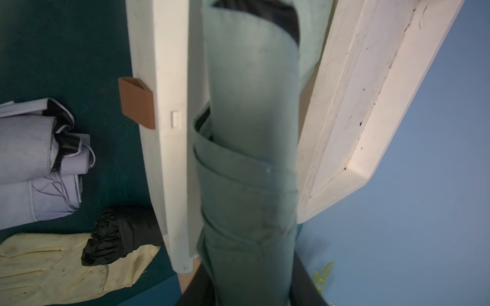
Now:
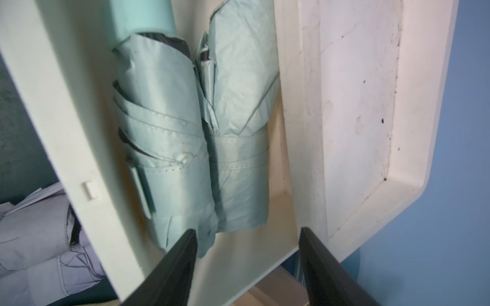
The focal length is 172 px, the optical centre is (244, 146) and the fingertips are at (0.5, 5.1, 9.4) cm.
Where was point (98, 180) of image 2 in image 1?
[183, 112]
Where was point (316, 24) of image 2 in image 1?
[364, 34]
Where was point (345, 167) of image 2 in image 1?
[331, 152]
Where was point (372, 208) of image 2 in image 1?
[334, 187]
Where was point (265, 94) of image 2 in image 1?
[304, 77]
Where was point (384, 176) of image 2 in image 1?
[345, 166]
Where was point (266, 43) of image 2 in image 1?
[319, 33]
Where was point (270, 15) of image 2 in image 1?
[329, 10]
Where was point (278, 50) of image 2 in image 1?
[327, 43]
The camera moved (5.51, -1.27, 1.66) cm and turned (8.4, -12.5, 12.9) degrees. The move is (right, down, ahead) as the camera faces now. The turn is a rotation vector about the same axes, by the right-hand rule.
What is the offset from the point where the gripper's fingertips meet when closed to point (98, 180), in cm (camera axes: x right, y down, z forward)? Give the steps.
Match in image 1: (183, 112)
Lens distortion: small
With the camera's turn undone = (183, 112) rotated by (-8.4, 12.5, -12.9) degrees = (220, 148)
Disparity in x = 220 − 98 = 122 px
Pixels from centre = 220 − 244 = -24 px
Depth = (focal length × move right − pixels from centre × move ahead) ÷ disparity = (172 × 5.51 − (-24) × 1.66) ÷ 122 = (947.72 − (-39.84)) ÷ 122 = 987.56 ÷ 122 = 8.1 cm
Right of the camera = (x − centre x) × depth ÷ focal length = (98 − 244) × 8.1 ÷ 172 = -6.9 cm
Down from the camera = (y − centre y) × depth ÷ focal length = (180 − 146) × 8.1 ÷ 172 = 1.6 cm
Offset = (right, down, depth) − fingertips = (-6.9, 1.6, 8.1) − (0.5, 5.1, 9.4) = (-7.4, -3.5, -1.3) cm
Between the fingers? no
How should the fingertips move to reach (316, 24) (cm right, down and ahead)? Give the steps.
Match in image 1: (364, 34)
Lens distortion: small
With the camera's turn undone = (364, 34) rotated by (-8.4, 12.5, -12.9) degrees = (384, 22)
Disparity in x = 384 − 316 = 68 px
Pixels from centre = 384 − 244 = 140 px
Depth = (focal length × move right − pixels from centre × move ahead) ÷ disparity = (172 × 5.51 − 140 × 1.66) ÷ 68 = (947.72 − 232.4) ÷ 68 = 715.32 ÷ 68 = 10.5 cm
Right of the camera ≈ 4.4 cm
Down from the camera ≈ -7.0 cm
Offset = (right, down, depth) − fingertips = (4.4, -7.0, 10.5) − (0.5, 5.1, 9.4) = (3.9, -12.1, 1.1) cm
Between the fingers? no
